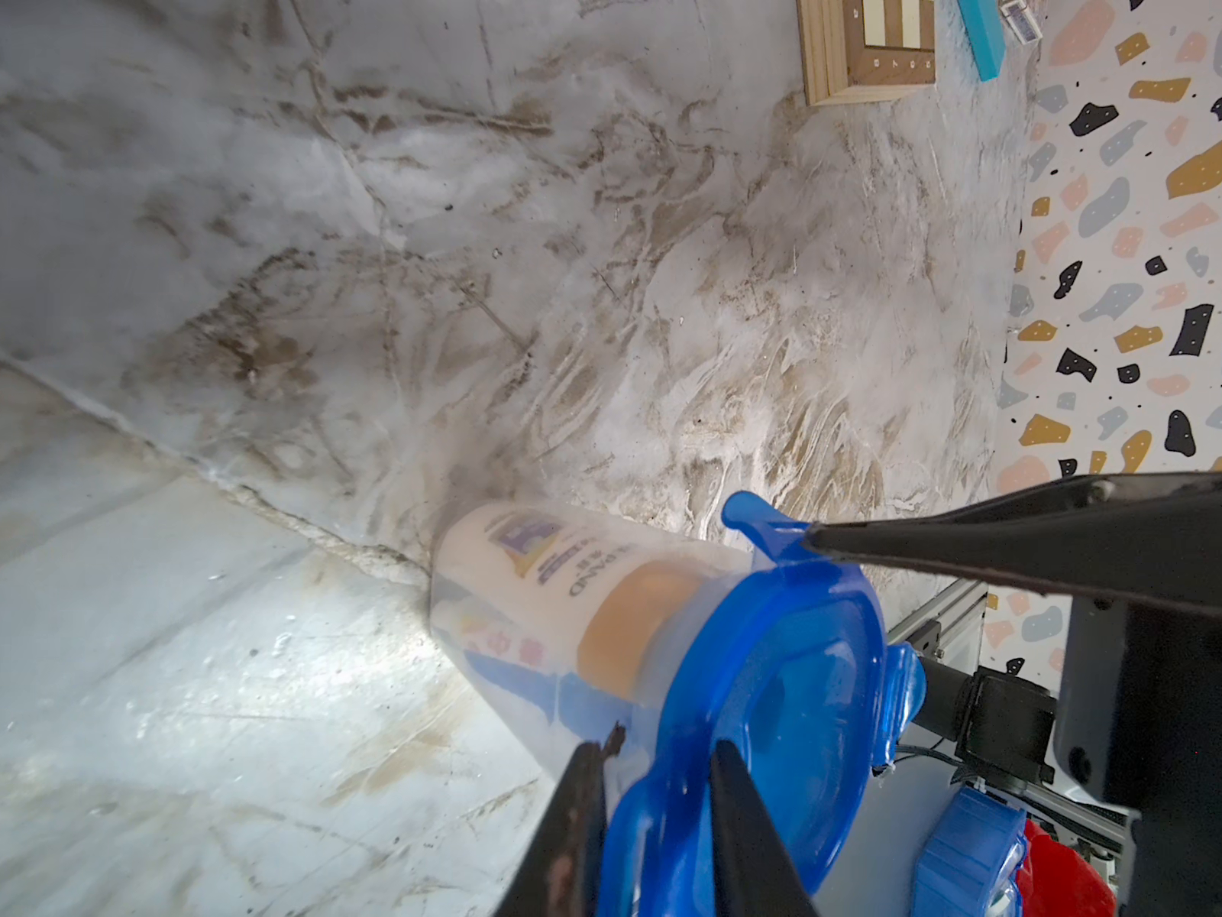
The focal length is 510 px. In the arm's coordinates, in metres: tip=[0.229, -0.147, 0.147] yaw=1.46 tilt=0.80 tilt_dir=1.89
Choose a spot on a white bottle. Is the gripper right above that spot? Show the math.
White bottle: at (542, 587)
Going straight down, the gripper lands at: (664, 768)
Gap right in the picture ≈ 0.012 m (measured parallel to the ground, though from here the point appears left of the landing spot)
Gap up in the picture ≈ 0.012 m
Picture right, in the arm's axes = (cos(yaw), sin(yaw)) = (cos(1.46), sin(1.46)) = (0.111, 0.994)
Picture up, in the arm's axes = (-sin(yaw), cos(yaw)) = (-0.994, 0.111)
Move = gap right · picture right + gap up · picture up = 0.012 · (0.111, 0.994) + 0.012 · (-0.994, 0.111) = (-0.011, 0.013) m
Target = tip + move = (0.229, -0.147) + (-0.011, 0.013) = (0.218, -0.134) m
Distance to move = √((-0.011)² + 0.013²) = 0.017 m
Lined up (within 0.02 m)? 0.017 < 0.02, so yes
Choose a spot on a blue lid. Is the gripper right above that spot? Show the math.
Blue lid: at (796, 690)
Going straight down, the gripper lands at: (664, 768)
Gap right in the picture ≈ 0.042 m
Gap up in the picture ≈ -0.002 m
Picture right, in the arm's axes = (cos(yaw), sin(yaw)) = (cos(1.46), sin(1.46)) = (0.111, 0.994)
Picture up, in the arm's axes = (-sin(yaw), cos(yaw)) = (-0.994, 0.111)
Move = gap right · picture right + gap up · picture up = 0.042 · (0.111, 0.994) + (-0.002) · (-0.994, 0.111) = (0.007, 0.042) m
Target = tip + move = (0.229, -0.147) + (0.007, 0.042) = (0.236, -0.105) m
Distance to move = √(0.007² + 0.042²) = 0.043 m
Lined up (within 0.02 m)? 0.043 ≥ 0.02, so no
